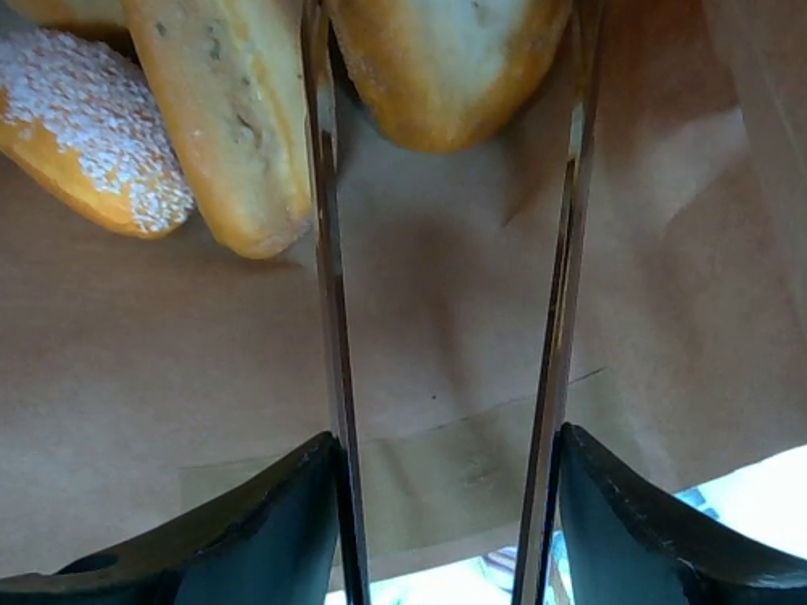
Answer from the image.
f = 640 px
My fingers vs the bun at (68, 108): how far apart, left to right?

Estimate: 12.3 centimetres to the left.

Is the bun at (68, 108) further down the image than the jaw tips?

No.

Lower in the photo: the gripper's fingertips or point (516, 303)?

In the photo, the gripper's fingertips appear lower than point (516, 303).

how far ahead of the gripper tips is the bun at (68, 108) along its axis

Still 10.9 centimetres.

